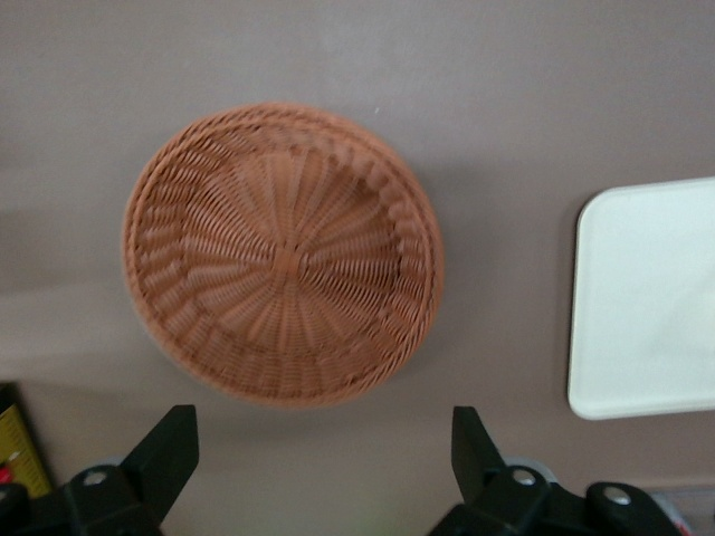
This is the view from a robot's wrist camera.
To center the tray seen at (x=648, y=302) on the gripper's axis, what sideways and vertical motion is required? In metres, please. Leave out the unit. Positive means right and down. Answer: (0.320, 0.026)
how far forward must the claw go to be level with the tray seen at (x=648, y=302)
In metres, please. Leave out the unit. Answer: 0.291
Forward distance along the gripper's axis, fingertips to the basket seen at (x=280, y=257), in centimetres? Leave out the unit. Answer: 28.0
